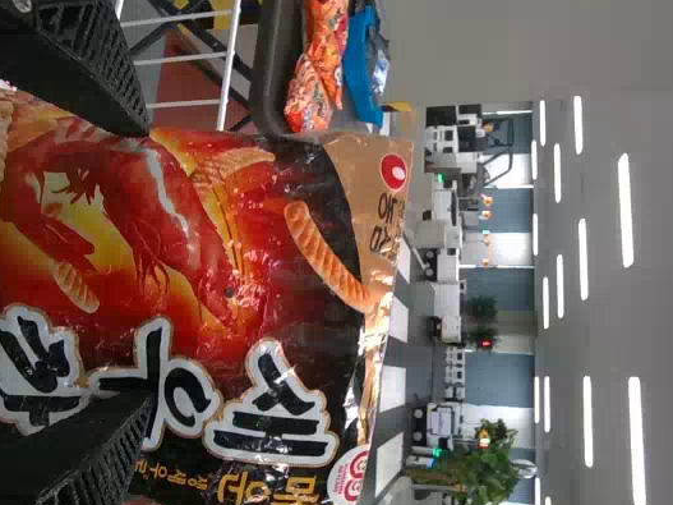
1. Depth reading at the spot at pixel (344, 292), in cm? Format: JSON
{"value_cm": 18.1}
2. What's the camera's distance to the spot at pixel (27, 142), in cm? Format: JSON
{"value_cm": 17.6}
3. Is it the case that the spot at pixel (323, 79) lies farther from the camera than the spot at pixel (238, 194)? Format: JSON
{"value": true}
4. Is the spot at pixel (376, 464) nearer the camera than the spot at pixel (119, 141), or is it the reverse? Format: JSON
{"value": "spot at pixel (119, 141)"}
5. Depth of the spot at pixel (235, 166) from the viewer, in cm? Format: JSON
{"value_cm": 18.0}
